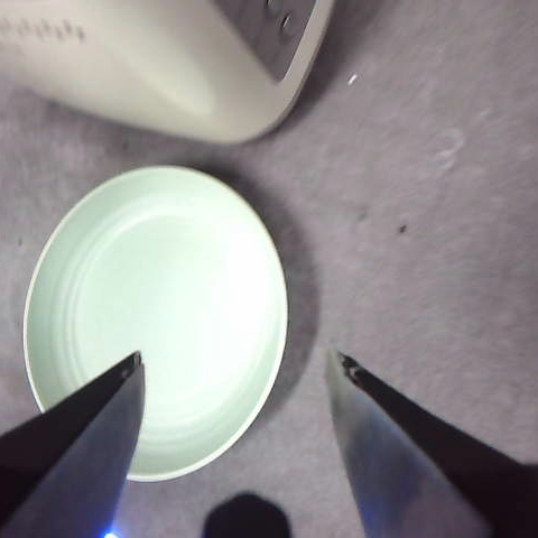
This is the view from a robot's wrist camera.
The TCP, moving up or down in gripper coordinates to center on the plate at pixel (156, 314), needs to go 8 centimetres down.
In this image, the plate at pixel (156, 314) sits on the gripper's left.
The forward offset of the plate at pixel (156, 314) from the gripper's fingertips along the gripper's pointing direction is 20 centimetres.
